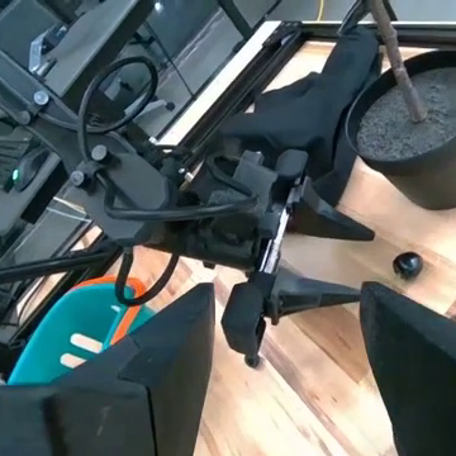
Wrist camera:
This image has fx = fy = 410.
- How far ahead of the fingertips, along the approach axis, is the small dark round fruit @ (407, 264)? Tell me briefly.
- Approximately 223 mm.
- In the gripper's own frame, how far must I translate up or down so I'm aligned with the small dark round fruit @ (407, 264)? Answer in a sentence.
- It's 96 mm down in the gripper's frame.
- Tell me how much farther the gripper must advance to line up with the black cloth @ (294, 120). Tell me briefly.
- 443 mm more.
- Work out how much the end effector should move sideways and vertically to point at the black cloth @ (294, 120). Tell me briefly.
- 41 mm right and 0 mm up, roughly.
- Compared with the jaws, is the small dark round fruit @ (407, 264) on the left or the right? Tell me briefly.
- Hmm, right.
